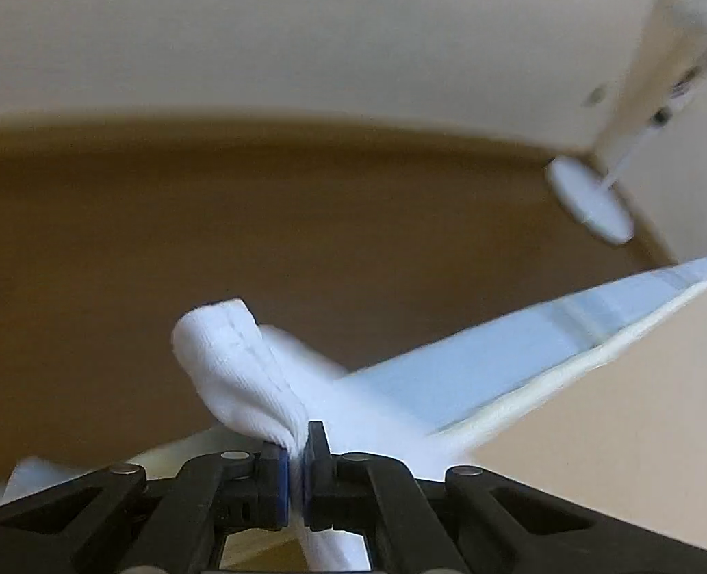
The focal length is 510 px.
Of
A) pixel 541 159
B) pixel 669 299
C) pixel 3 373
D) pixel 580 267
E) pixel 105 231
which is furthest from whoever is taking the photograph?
pixel 541 159

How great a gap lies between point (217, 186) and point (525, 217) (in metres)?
0.943

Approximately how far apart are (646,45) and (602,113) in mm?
323

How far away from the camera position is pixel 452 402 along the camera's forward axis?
0.231m

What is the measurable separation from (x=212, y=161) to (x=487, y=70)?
776mm

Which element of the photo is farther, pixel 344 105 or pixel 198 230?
pixel 344 105

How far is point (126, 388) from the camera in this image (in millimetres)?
710

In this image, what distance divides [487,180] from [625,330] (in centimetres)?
126.9

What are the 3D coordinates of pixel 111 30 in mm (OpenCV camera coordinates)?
(-406, -452, 732)

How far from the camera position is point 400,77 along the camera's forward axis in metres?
1.172

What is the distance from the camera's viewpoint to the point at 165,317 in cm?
80.8

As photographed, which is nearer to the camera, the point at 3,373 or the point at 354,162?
the point at 3,373

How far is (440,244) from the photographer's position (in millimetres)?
1237

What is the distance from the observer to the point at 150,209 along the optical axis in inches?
36.38

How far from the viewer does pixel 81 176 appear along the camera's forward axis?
2.938 feet

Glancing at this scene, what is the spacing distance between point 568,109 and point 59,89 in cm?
153.4

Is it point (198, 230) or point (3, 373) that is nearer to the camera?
point (3, 373)

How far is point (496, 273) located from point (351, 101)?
555 mm

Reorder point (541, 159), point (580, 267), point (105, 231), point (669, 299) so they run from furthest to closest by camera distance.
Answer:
1. point (541, 159)
2. point (580, 267)
3. point (105, 231)
4. point (669, 299)

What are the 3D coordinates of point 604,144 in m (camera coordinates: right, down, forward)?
(0.973, -0.548, 1.745)

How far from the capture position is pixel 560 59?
1.361m

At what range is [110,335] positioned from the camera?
74.4 centimetres

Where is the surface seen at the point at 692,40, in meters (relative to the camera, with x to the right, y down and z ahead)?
(1.122, -0.800, 1.243)
